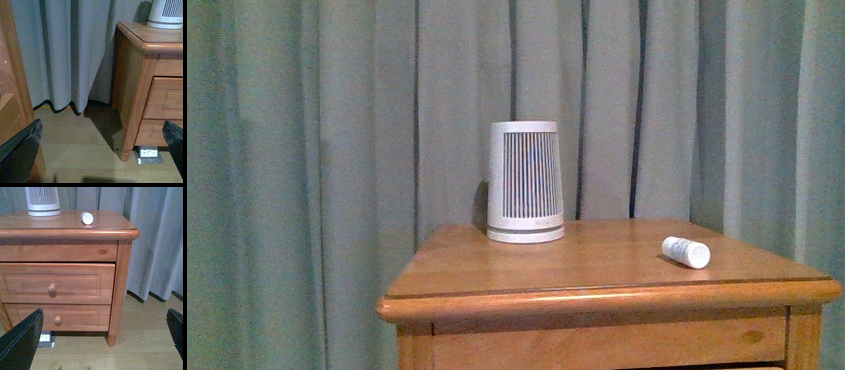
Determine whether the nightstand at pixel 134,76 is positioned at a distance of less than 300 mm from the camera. no
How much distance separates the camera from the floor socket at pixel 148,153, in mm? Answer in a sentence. Along the camera's viewing axis, the floor socket at pixel 148,153 is 650 mm out.
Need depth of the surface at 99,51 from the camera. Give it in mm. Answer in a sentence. From where the picture was taken, the surface at 99,51 is about 770 mm away.
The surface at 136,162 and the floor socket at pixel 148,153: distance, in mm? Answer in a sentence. Going straight from the surface at 136,162 to the floor socket at pixel 148,153 covers 62 mm.
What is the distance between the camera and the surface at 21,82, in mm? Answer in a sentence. From where the picture was taken, the surface at 21,82 is about 371 mm away.
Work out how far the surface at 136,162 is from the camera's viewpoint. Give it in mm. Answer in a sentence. Along the camera's viewing axis, the surface at 136,162 is 644 mm out.
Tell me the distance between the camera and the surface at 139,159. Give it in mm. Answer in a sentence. The range from the camera to the surface at 139,159 is 655 mm.
